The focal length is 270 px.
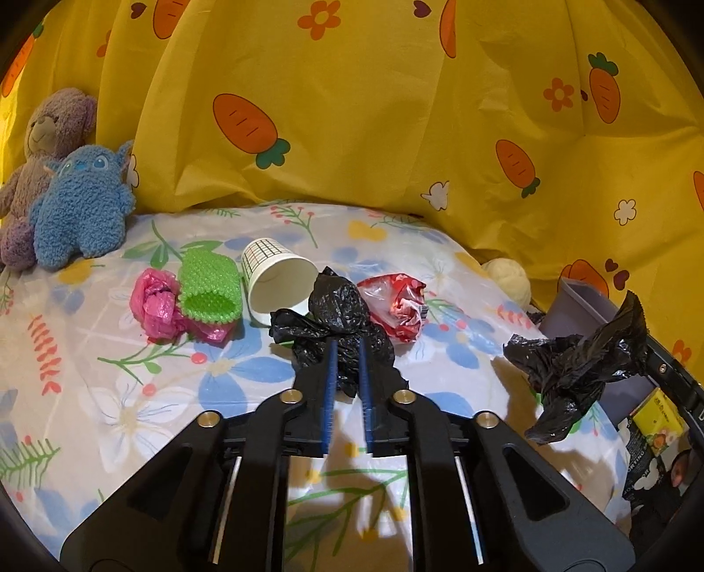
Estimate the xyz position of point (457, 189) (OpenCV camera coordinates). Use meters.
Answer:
(0.207, -0.171, 0.459)

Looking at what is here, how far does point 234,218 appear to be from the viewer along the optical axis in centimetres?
37.6

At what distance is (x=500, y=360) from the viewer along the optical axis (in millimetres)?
249

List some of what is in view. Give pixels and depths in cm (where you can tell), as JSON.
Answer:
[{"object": "tipped paper cup", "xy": [277, 281], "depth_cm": 22.3}, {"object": "cream plush ball", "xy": [511, 274], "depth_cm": 45.4}, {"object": "yellow carrot curtain", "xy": [396, 109], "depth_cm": 32.6}, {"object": "pink plastic wad", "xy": [156, 305], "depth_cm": 17.1}, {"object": "crumpled black bag", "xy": [337, 325], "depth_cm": 16.7}, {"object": "red-and-clear wrapper", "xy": [398, 307]}]

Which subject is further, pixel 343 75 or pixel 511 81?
pixel 511 81

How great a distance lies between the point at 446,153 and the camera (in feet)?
1.267

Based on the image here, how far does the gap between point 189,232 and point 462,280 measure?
391 mm

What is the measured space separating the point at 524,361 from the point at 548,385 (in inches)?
1.66

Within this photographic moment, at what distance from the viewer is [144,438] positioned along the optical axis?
0.384 ft

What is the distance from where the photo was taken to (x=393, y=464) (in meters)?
0.148

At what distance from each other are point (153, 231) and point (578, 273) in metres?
0.830

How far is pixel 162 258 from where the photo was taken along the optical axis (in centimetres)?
27.4

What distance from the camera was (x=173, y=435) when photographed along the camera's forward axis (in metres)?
0.129

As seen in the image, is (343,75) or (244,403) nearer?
(244,403)

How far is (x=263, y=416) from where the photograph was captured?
0.224 feet

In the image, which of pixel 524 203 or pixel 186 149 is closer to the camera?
pixel 186 149

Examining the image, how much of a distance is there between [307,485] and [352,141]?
42.3cm

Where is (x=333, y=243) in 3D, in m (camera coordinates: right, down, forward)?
(-0.021, -0.051, 0.373)
